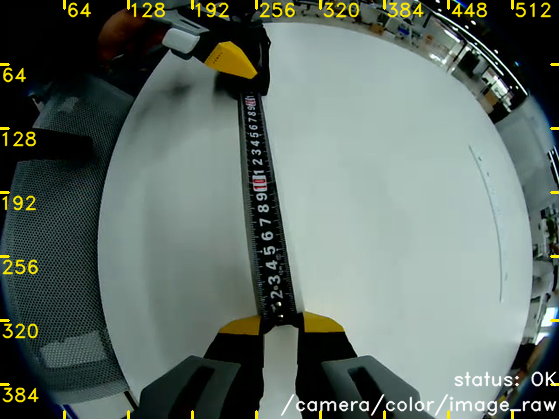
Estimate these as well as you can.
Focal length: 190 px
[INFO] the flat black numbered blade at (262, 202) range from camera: 126 mm
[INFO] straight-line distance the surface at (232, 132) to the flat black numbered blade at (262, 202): 82 mm
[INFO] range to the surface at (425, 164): 156 mm
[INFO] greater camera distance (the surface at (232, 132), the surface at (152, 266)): The surface at (232, 132)
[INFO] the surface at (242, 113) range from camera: 145 mm
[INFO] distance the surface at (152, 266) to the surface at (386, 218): 208 mm
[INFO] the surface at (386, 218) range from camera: 142 mm
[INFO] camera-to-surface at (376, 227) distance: 140 mm
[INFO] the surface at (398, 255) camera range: 136 mm
